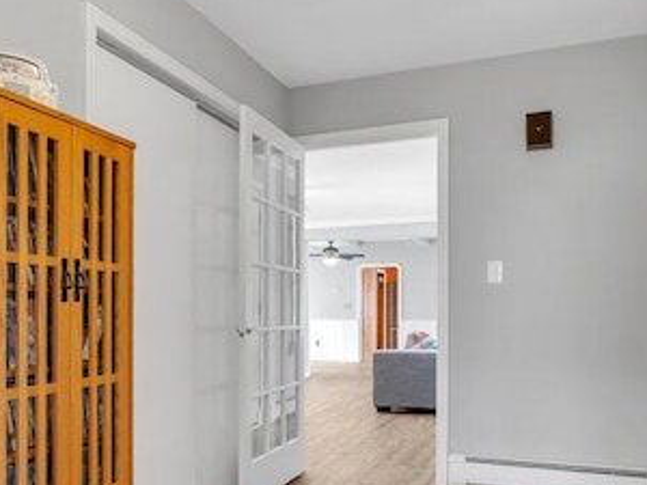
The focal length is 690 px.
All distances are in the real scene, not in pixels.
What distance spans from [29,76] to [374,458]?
11.8 ft

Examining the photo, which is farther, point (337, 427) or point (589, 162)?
point (337, 427)

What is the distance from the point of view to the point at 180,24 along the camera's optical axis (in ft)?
10.4

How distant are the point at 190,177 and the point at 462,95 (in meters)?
1.70

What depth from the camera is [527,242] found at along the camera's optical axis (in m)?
3.87

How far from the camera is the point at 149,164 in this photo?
2.93 meters

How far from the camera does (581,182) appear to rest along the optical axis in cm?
381

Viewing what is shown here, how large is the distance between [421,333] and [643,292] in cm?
780

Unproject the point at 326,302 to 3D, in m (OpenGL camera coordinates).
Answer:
(0.04, -1.23, -13.70)

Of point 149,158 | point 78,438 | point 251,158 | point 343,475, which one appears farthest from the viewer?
point 343,475

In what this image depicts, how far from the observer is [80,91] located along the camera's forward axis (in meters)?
2.42

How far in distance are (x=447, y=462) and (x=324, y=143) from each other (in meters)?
2.05

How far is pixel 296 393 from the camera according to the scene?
4017 millimetres

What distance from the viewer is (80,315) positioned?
1882mm

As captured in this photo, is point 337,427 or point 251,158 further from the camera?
point 337,427

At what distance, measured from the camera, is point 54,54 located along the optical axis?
2314 millimetres

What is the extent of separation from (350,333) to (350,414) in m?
6.82

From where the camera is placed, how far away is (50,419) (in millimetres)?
1742

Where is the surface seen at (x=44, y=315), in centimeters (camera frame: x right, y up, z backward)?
(-73, -19, -174)

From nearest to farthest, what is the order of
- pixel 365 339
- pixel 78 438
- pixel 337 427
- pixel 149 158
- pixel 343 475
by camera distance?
pixel 78 438 → pixel 149 158 → pixel 343 475 → pixel 337 427 → pixel 365 339

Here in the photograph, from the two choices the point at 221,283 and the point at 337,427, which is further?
the point at 337,427

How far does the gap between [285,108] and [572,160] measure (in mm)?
1721

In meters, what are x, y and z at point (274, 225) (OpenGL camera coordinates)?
(-0.28, 0.09, -3.87)
